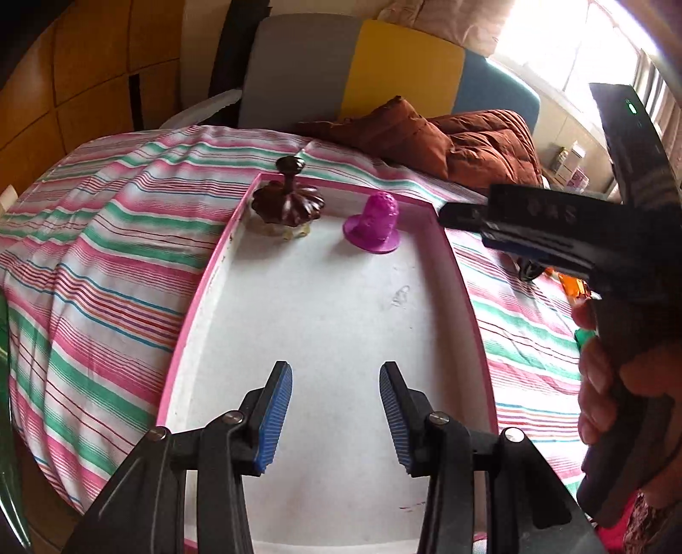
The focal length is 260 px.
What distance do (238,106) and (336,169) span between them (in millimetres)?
785

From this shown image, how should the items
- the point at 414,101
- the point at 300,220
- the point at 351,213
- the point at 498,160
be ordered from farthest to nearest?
1. the point at 414,101
2. the point at 498,160
3. the point at 351,213
4. the point at 300,220

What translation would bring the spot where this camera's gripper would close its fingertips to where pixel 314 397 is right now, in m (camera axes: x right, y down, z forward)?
(-0.012, 0.026, 0.021)

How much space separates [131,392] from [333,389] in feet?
0.454

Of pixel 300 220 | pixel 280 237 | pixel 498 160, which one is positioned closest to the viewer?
pixel 300 220

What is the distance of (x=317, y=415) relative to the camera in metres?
0.145

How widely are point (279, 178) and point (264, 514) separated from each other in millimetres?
277

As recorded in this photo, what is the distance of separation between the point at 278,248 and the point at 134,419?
0.176 meters

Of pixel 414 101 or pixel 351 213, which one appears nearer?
pixel 351 213

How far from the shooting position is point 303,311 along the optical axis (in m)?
0.186

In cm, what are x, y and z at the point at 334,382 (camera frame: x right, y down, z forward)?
(0.0, 5.4, 15.9)

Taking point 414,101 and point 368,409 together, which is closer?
point 368,409

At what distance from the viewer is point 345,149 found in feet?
1.228

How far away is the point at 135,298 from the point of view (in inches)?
6.73

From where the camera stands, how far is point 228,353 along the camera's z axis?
15.8cm

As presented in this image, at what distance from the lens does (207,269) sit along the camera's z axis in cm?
15.7

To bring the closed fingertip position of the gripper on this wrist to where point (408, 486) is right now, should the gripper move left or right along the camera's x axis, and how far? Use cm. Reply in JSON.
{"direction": "right", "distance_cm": 4.4}

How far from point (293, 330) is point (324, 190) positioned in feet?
0.495

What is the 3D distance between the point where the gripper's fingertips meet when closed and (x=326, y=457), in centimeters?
5.7

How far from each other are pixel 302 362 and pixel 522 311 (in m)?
0.245

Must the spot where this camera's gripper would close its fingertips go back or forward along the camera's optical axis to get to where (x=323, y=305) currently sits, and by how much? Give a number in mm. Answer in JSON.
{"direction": "forward", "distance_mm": 61}

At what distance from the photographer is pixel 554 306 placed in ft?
0.883

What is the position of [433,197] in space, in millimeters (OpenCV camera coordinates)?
(137, -140, 328)

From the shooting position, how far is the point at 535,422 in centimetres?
16.0

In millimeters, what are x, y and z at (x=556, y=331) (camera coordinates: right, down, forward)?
(278, 42, 240)

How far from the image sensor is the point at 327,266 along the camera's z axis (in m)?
0.215

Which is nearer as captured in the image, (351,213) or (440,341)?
(440,341)
